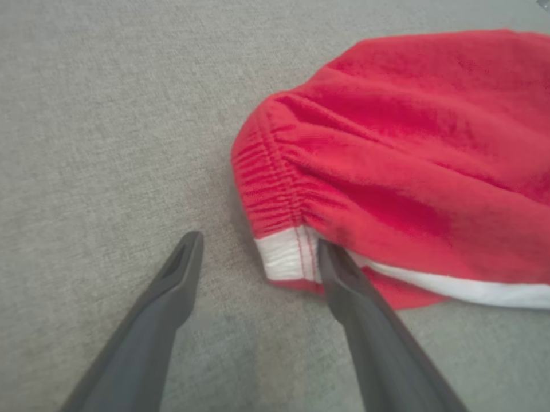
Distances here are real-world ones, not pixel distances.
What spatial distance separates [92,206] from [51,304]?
1.36 inches

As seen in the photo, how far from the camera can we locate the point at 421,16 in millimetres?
257

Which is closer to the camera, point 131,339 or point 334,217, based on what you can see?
point 131,339

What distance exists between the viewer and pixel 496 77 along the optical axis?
11.7 centimetres

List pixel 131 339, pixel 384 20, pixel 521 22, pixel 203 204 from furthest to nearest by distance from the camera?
pixel 521 22, pixel 384 20, pixel 203 204, pixel 131 339

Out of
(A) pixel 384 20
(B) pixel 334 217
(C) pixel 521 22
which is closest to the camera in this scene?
(B) pixel 334 217

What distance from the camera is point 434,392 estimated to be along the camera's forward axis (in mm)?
52

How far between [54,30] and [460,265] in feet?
0.694

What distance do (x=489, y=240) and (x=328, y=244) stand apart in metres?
0.066

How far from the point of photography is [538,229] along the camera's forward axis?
10.9cm

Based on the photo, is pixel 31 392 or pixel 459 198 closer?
pixel 31 392

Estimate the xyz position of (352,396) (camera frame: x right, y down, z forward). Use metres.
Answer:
(0.029, 0.072, 0.102)

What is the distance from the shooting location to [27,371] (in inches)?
2.89

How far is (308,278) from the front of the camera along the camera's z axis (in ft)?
0.333

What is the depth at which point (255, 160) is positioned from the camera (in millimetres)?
95

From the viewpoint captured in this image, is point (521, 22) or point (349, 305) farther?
point (521, 22)

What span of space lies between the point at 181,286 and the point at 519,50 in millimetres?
159

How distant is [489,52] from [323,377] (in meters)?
0.145

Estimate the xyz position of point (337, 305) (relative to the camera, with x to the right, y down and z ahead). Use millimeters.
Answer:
(18, 29, 81)

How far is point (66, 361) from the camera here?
77mm

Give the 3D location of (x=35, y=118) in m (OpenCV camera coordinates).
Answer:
(-0.095, -0.035, 0.106)

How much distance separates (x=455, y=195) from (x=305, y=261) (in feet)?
0.183

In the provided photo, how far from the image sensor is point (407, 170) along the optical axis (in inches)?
3.70
